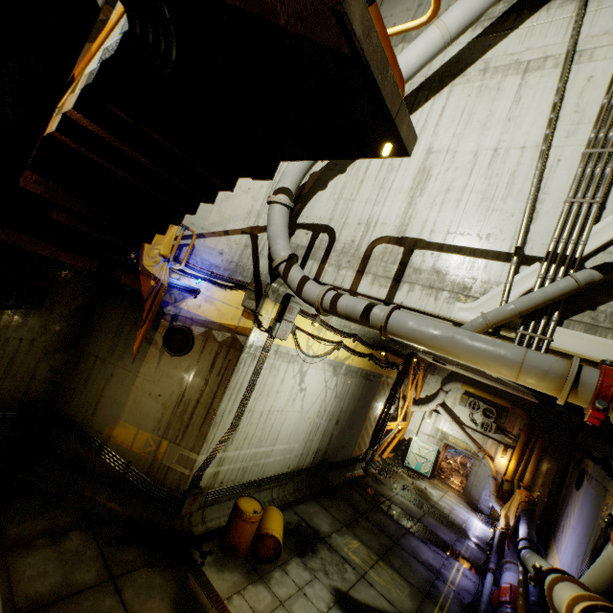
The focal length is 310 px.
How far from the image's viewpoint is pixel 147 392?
8047mm

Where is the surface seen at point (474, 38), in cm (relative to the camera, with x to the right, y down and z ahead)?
(363, -578, 661)

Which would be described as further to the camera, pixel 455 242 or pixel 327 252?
pixel 327 252

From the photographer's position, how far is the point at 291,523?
10.1 metres

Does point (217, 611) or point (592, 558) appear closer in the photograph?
point (217, 611)

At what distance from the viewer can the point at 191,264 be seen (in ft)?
27.1

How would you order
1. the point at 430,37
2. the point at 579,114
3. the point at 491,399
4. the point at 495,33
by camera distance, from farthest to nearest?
the point at 491,399, the point at 495,33, the point at 430,37, the point at 579,114

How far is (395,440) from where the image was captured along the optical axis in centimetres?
2086

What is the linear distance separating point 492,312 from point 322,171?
5.58m

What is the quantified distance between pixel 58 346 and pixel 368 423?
13601mm

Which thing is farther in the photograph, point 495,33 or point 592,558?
point 592,558

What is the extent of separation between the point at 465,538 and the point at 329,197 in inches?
635

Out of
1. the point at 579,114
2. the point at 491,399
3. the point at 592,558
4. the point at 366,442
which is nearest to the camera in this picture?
the point at 579,114

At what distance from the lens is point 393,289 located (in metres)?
6.05

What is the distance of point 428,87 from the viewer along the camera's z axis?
6934 mm

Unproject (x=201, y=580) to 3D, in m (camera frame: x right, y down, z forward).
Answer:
(-2.35, 6.16, 6.88)

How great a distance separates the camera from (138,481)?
307 inches

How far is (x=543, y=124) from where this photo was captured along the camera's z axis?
534cm

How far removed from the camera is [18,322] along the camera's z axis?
721 cm

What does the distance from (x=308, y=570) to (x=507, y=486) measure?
14.9 m

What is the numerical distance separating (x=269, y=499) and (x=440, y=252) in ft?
32.6

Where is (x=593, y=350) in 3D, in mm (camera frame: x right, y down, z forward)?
(3839, 583, 4102)

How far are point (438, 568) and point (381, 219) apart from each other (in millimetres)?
12366
